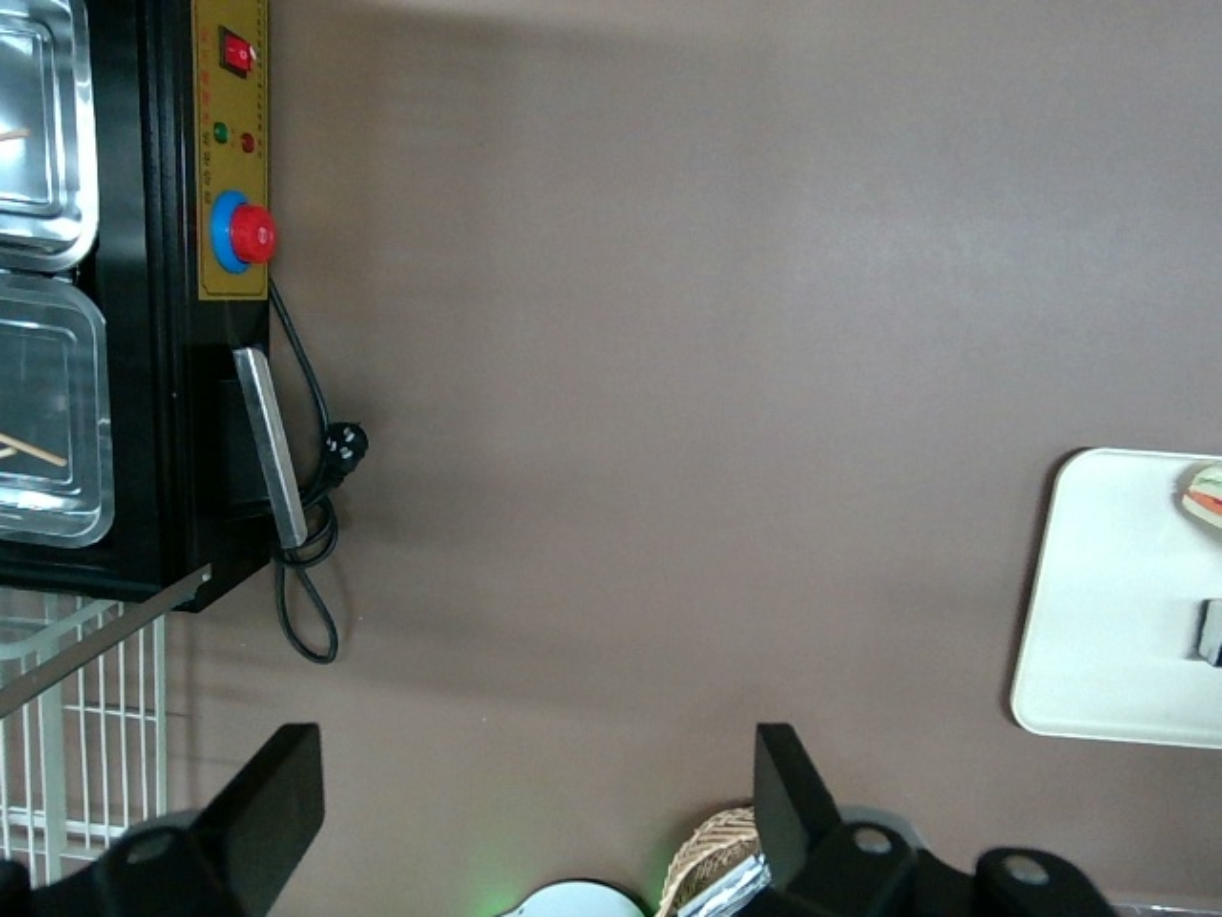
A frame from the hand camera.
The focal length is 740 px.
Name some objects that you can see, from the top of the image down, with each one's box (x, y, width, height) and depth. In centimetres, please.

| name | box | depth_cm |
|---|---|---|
| black electric oven | [0, 0, 275, 609] | 45.8 |
| clear plastic container | [0, 275, 115, 273] | 49.2 |
| white rectangular tray | [1012, 449, 210, 300] | 60.4 |
| white wire rack | [0, 590, 166, 296] | 70.1 |
| wicker basket | [657, 808, 103, 109] | 63.1 |

